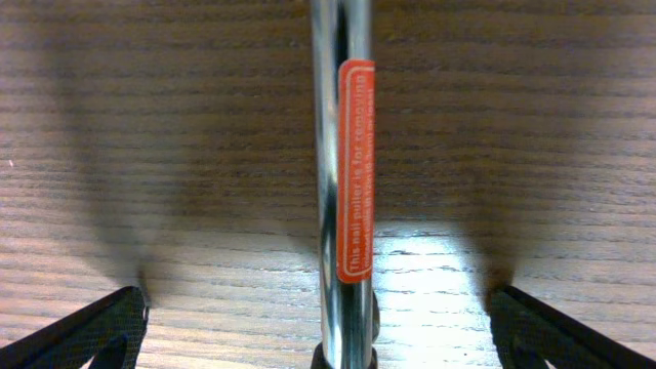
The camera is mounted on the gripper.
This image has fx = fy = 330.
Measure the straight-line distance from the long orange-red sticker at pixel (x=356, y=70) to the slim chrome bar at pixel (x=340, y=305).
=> 41 mm.
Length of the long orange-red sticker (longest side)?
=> 37 mm.
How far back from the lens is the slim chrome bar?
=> 61 mm.
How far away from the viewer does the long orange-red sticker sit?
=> 50 mm.
